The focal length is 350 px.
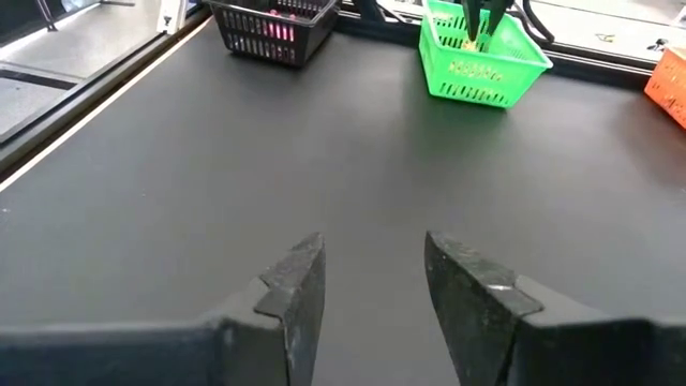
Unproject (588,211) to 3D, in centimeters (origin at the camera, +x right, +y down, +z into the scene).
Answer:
(19.2, 1.6, 26.8)

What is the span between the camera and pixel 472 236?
0.234 meters

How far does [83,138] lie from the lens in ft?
0.821

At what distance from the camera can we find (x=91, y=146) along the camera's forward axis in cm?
24.6

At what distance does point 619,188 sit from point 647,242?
0.204 feet

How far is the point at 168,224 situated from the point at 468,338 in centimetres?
18.6

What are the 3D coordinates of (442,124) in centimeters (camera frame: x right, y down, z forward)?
(9.5, -6.3, 33.2)

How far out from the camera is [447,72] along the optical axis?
0.342 metres

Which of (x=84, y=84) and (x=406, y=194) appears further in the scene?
(x=84, y=84)

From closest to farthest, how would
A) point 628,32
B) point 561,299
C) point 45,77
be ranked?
point 561,299 → point 45,77 → point 628,32

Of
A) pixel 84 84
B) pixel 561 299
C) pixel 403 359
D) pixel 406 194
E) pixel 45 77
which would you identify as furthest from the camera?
pixel 45 77

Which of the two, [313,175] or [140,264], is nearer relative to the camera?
[140,264]

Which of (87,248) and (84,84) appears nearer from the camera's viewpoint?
(87,248)

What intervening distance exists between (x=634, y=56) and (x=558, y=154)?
294 mm

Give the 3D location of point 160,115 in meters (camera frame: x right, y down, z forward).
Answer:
(-0.149, -0.062, 0.283)

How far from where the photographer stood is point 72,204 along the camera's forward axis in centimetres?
20.8

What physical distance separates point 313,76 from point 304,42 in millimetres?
37

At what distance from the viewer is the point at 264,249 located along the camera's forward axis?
204mm

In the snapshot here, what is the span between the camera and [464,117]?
34.8 centimetres

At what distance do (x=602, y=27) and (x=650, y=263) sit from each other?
4.072m

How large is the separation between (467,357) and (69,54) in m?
2.325

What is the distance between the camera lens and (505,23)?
421 mm

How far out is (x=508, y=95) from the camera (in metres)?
0.354
